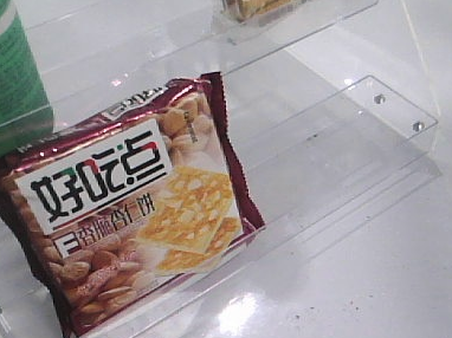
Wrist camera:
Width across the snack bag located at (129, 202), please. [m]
0.134

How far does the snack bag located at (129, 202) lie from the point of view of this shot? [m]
0.326

